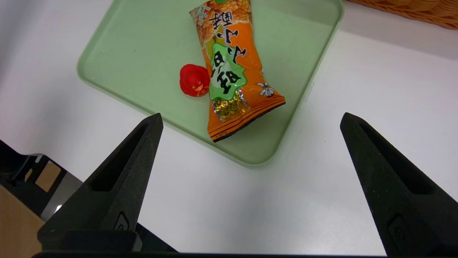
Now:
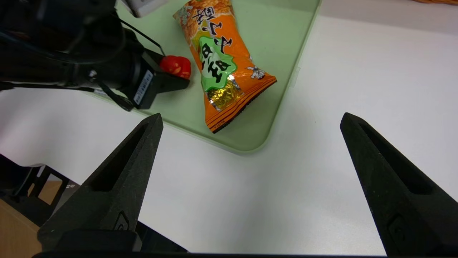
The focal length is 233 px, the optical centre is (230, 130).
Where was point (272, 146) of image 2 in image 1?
[278, 163]
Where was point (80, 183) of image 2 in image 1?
[79, 180]
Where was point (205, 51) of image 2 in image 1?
[217, 59]
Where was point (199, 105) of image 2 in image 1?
[203, 111]
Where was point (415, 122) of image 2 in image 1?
[427, 154]
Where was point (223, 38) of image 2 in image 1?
[237, 48]
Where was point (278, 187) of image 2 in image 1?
[280, 206]
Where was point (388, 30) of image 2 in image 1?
[409, 54]
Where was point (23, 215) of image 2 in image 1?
[19, 200]
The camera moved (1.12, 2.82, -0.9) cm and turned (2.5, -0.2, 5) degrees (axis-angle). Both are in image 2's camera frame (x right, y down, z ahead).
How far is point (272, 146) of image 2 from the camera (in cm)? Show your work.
Same point in image 1: (278, 163)
Lens distortion: small
Corrected for the turn = (278, 163) rotated by (-2.5, 0.2, -5) degrees = (282, 169)
Parallax in y = 169 - 146 = 23 px
Pixels from centre = 169 - 130 = 39 px
Depth = (focal length * move down - pixels from centre * move ahead) / parallax = (233 * 2.82 - 39 * (-0.9)) / 23 = (657.06 - (-35.1)) / 23 = 692.16 / 23 = 30.1 cm
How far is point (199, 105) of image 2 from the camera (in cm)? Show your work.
Same point in image 1: (203, 111)
Lens distortion: small
Corrected for the turn = (203, 111) rotated by (-2.5, 0.2, -5) degrees = (203, 124)
Parallax in y = 124 - 105 = 19 px
Pixels from centre = 124 - 130 = -6 px
Depth = (focal length * move down - pixels from centre * move ahead) / parallax = (233 * 2.82 - (-6) * (-0.9)) / 19 = (657.06 - 5.4) / 19 = 651.66 / 19 = 34.3 cm
